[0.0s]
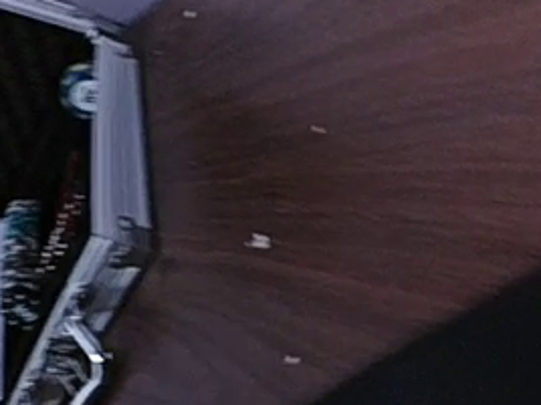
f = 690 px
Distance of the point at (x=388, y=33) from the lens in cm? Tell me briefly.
Maybe 23.0 centimetres.

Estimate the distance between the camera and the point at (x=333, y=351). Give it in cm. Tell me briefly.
Around 20.5 centimetres.

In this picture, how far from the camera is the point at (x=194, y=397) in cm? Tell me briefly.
That's 27.2 centimetres.

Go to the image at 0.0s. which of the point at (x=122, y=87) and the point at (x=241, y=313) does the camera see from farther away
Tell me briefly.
It's the point at (x=122, y=87).

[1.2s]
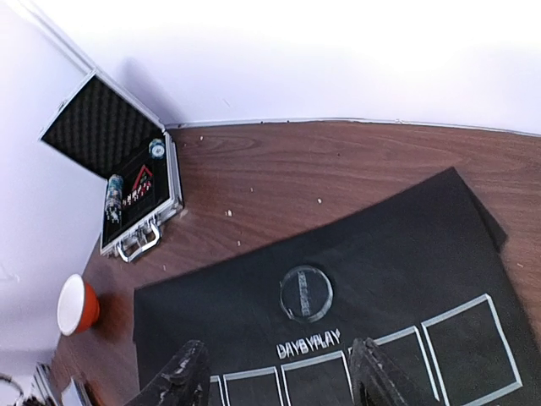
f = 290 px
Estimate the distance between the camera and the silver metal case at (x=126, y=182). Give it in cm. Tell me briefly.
Roughly 58.7 centimetres from the viewpoint.

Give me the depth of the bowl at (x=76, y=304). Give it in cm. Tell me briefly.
Looks like 45.3 centimetres.

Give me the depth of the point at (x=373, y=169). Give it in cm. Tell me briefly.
Its depth is about 34.5 centimetres.

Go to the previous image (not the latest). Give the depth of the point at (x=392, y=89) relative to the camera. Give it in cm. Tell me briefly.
The camera is 21.9 centimetres from the point at (x=392, y=89).

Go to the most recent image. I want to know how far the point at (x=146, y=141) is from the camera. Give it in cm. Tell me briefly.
The depth is 57.4 centimetres.

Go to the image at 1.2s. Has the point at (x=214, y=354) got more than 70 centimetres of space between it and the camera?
no

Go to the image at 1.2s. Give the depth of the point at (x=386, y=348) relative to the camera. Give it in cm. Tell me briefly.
It's about 23.7 centimetres away.

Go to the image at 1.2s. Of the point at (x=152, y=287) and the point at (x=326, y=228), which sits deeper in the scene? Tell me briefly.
The point at (x=152, y=287) is more distant.

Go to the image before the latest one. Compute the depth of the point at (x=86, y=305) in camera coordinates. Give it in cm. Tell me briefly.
Close to 35.8 centimetres.

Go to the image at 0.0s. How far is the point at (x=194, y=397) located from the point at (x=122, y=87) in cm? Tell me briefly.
24.1 centimetres

